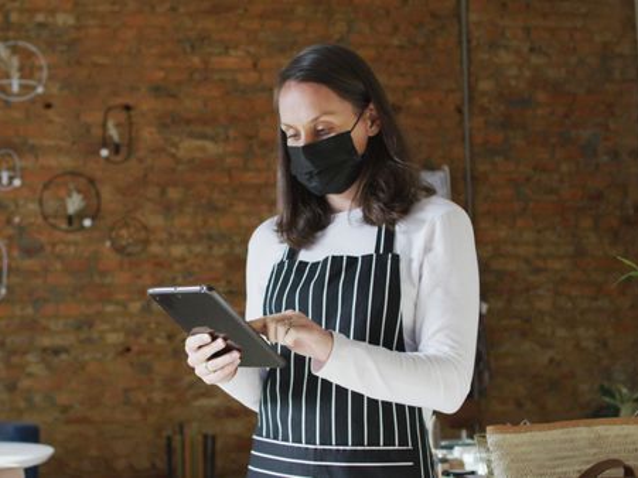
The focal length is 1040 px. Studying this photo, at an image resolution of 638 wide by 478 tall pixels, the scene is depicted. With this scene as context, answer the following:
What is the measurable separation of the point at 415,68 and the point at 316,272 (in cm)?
503

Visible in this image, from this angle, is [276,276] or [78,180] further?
[78,180]

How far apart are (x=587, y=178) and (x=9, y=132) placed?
366 centimetres

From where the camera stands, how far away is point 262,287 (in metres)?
1.91

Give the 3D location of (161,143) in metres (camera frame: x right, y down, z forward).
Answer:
(-0.96, -0.59, 6.37)

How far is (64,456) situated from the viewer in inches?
241

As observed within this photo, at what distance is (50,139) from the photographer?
6280 mm

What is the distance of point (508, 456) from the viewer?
5.67ft

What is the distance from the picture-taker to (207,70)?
6.43 meters

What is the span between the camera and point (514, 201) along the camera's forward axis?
21.9 ft

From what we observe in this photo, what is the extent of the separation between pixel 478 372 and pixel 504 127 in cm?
159

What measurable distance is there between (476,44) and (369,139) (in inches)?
200

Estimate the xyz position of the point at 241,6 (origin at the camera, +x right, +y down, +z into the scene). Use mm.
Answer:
(-487, -1456, 6498)

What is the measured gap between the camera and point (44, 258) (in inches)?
245

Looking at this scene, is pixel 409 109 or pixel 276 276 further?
pixel 409 109

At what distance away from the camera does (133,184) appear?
20.8ft

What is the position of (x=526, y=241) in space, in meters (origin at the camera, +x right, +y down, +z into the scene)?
(1.33, 0.01, 6.66)

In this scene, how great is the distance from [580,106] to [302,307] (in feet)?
17.8

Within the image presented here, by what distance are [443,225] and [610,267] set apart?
535 cm

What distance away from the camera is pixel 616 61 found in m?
6.88
